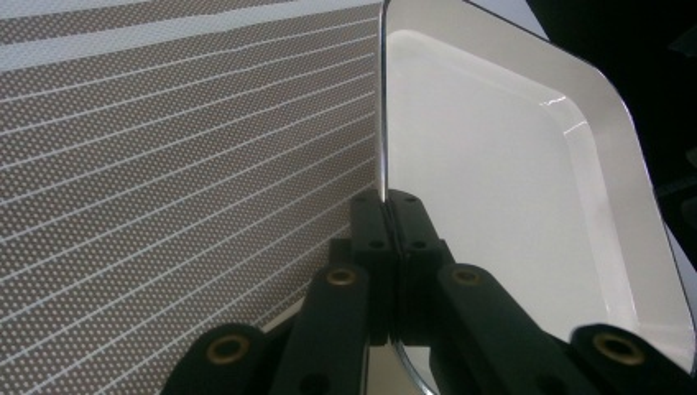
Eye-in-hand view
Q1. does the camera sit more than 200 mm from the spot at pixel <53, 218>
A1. No.

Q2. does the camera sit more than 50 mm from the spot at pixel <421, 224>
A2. Yes.

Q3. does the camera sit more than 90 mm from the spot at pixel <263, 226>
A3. Yes.

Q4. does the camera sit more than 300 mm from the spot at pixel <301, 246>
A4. No.

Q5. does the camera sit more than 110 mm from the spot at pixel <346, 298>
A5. No.

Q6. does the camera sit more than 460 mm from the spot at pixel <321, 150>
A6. No.

